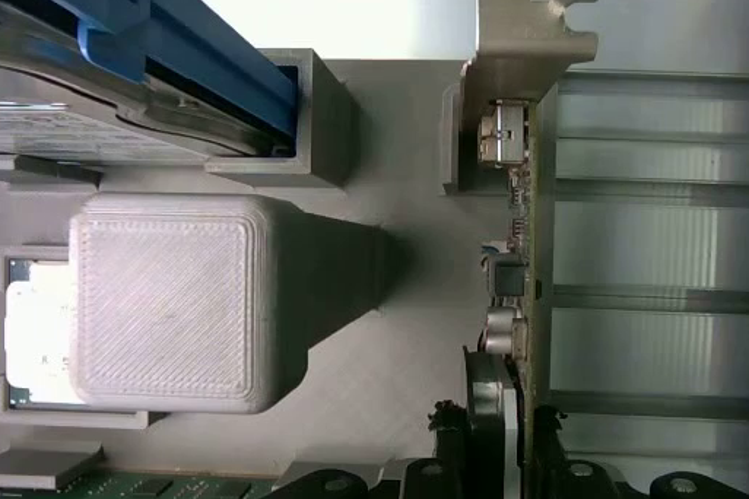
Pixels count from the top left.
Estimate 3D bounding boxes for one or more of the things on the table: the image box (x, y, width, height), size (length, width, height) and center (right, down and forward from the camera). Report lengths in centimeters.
white plastic box: [69, 194, 309, 219]; [2.8, 2.7, 14.3]; [-1.4, 0.7, 14.7] cm

